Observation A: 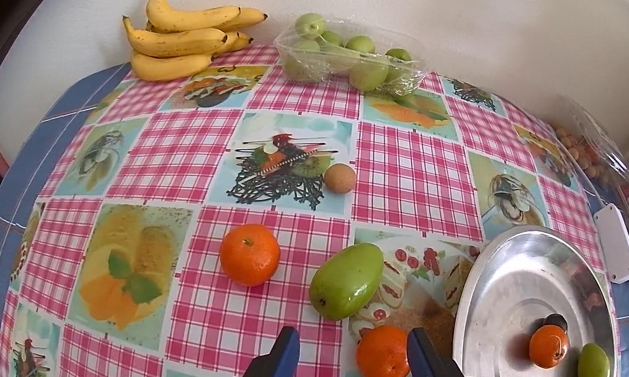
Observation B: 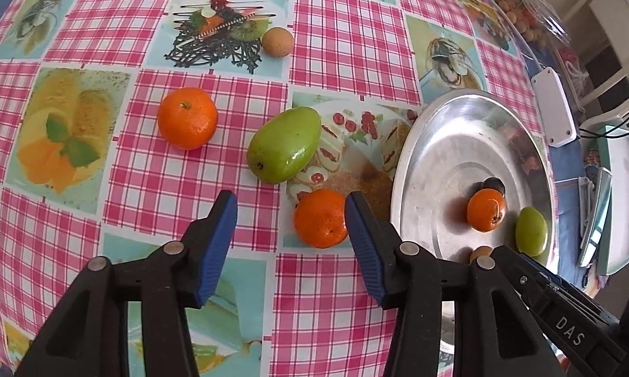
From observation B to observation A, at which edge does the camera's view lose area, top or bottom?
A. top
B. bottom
B.
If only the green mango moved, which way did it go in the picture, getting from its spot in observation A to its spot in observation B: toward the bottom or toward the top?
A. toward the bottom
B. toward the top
B.
